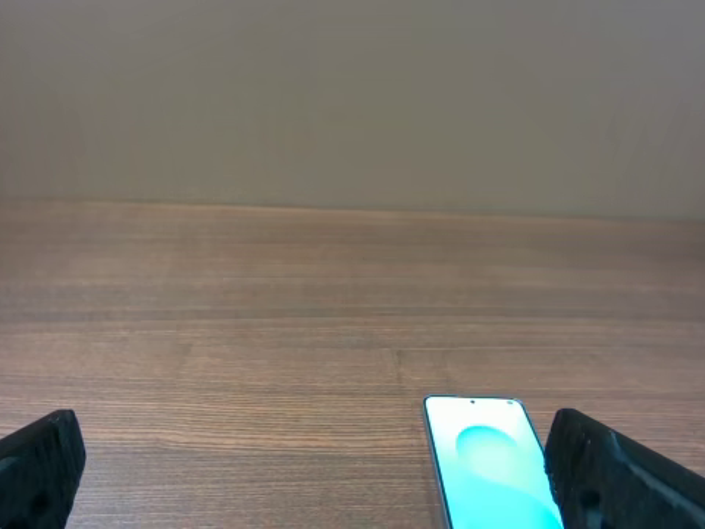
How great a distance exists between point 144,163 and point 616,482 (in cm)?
60.7

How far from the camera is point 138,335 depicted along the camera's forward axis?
14.70 inches

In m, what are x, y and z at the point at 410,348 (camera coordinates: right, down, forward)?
(0.046, 0.069, 0.391)

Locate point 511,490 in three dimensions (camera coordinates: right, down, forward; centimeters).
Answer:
(9.1, 12.9, 27.8)

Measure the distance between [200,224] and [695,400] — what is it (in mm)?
497

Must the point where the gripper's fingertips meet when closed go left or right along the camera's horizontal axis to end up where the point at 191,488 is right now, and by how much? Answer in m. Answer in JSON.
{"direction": "left", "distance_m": 0.084}

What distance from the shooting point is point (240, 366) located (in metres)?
0.354

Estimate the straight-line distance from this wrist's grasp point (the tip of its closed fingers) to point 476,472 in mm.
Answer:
225

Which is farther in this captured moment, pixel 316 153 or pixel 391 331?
pixel 316 153

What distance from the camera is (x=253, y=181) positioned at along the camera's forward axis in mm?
604

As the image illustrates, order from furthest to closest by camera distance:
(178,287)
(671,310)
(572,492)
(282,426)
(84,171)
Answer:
1. (84,171)
2. (671,310)
3. (178,287)
4. (282,426)
5. (572,492)

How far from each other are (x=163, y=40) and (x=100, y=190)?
207mm

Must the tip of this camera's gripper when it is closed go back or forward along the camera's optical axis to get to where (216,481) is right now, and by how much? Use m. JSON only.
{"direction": "forward", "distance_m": 0.175}

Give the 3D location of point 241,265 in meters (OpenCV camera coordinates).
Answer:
(-0.115, 0.001, 0.484)

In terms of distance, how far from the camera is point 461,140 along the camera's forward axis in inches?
23.66

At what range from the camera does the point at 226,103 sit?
55.3cm

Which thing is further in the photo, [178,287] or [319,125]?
[319,125]

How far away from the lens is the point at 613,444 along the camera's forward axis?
7.9 cm

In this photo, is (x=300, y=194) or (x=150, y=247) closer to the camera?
(x=150, y=247)

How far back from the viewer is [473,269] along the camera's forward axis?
0.513 m

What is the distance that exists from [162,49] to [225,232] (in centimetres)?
21.6

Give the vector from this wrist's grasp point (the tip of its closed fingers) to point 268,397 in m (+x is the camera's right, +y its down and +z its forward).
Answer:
(-0.052, 0.059, 0.235)

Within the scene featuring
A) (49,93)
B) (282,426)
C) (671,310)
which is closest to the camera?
(282,426)

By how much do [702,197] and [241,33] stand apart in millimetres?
634

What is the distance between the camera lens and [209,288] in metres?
0.441

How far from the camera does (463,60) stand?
1.812 feet

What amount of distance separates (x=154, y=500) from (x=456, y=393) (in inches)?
8.30
